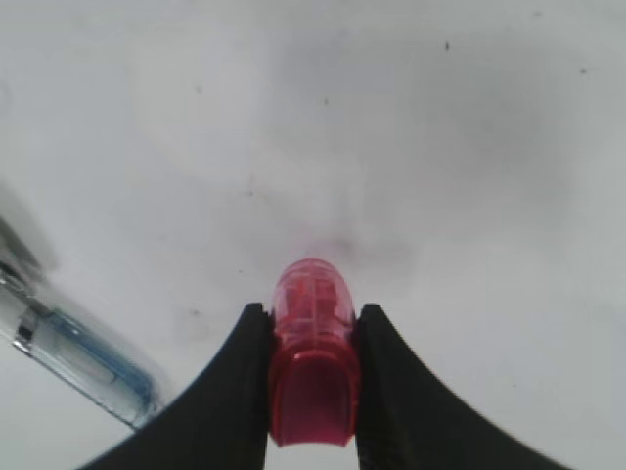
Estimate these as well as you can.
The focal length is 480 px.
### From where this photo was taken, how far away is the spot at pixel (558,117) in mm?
122

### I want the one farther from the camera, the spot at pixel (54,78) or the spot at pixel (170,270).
spot at pixel (170,270)

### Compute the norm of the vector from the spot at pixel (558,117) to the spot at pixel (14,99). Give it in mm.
136

